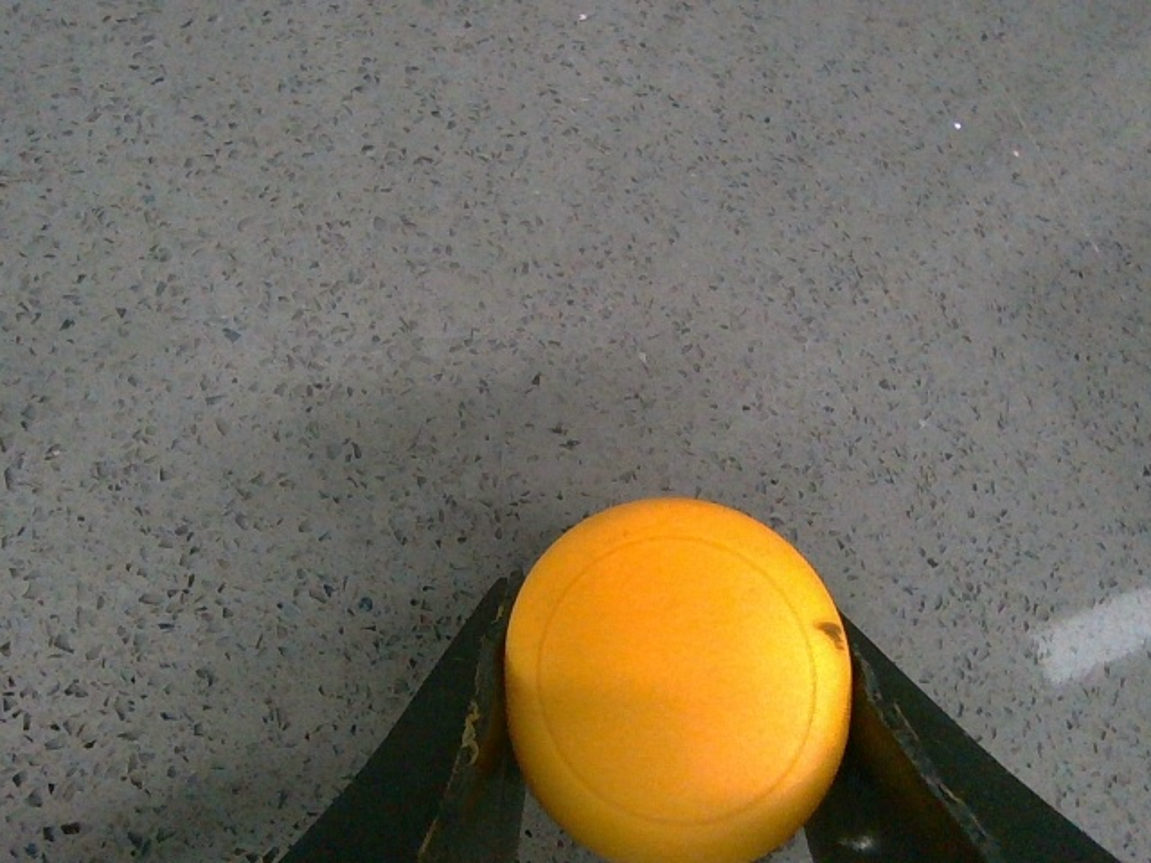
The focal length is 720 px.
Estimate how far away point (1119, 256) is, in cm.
24.4
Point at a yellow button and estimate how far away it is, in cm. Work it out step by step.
Location: (680, 664)
Opposite edges: (508, 680), (849, 680)
Size in the image = 849 - 508 = 341 px
True size ≈ 3.6 cm
Depth = focal length * true size / size in the image = 720 * 3.6 / 341 = 7.6 cm
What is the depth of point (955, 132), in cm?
24.9
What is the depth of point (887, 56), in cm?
25.7
